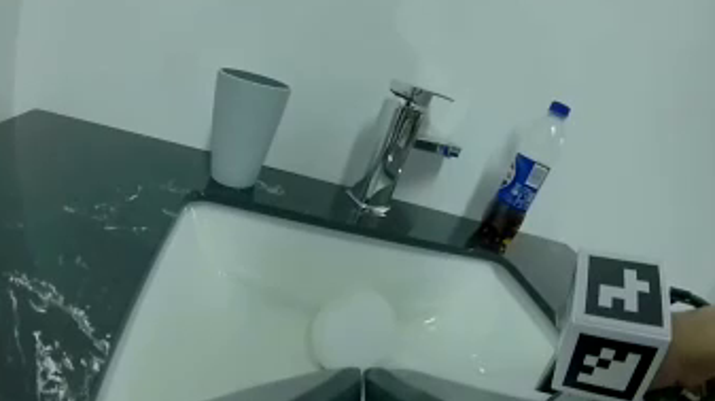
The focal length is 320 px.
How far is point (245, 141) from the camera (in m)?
0.34
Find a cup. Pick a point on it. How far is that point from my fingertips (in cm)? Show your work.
Where the fingertips would meet: at (389, 355), depth ~ 11.0 cm
Cup: at (247, 128), depth ~ 33.7 cm
Forward = object depth - fingertip depth = 33.7 - 11.0 = 22.7 cm
Right of the fingertips ~ -14.2 cm
Down from the fingertips ~ -14.2 cm
Total distance = sqrt(forward**2 + right**2 + down**2) = sqrt(22.7**2 + (-14.2)**2 + (-14.2)**2) = 30.3 cm
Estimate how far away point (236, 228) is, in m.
0.34
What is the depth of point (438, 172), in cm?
55.4
